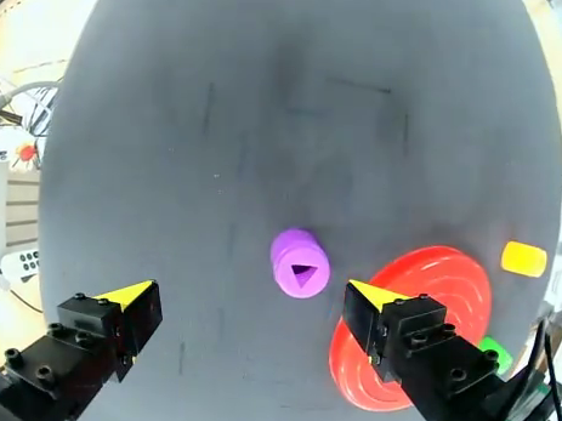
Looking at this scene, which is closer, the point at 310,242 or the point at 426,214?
the point at 310,242

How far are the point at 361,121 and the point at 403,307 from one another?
5.73 inches

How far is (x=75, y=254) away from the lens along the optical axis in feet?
0.62

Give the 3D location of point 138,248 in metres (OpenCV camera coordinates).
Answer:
(-0.116, 0.033, 0.188)

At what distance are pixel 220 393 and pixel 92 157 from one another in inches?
10.02

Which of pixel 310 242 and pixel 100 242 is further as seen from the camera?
pixel 100 242

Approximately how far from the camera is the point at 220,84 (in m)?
0.18

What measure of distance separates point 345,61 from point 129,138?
0.19 metres

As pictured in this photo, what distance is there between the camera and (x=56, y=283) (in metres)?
0.19

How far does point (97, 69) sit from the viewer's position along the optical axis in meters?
0.17

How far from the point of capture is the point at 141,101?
178 mm

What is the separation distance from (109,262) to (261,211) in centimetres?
14.6

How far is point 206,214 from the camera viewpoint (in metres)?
0.18

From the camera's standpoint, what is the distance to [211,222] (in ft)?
0.61

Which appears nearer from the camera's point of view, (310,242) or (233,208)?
(310,242)

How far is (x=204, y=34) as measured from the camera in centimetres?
17.3

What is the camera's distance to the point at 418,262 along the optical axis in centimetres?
17.2

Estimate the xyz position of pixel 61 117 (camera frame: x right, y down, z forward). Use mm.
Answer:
(-222, -93, 177)

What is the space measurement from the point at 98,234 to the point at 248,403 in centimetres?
21.6

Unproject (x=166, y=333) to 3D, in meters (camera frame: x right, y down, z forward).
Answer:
(-0.099, 0.112, 0.195)

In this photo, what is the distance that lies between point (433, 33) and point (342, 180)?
0.18 m
